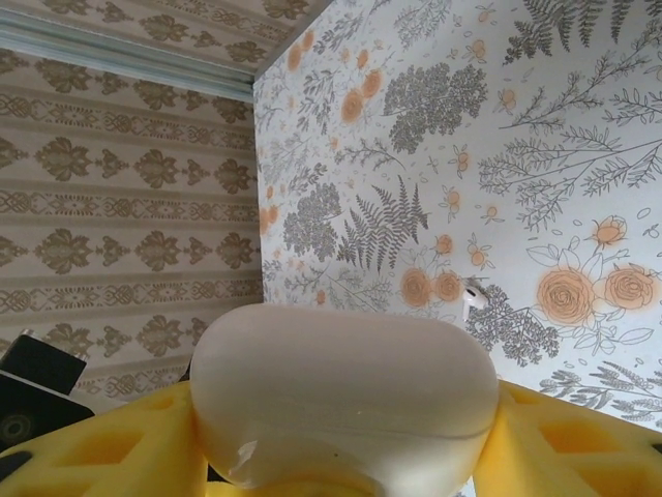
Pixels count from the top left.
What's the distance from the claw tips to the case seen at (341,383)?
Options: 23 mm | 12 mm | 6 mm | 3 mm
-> 23 mm
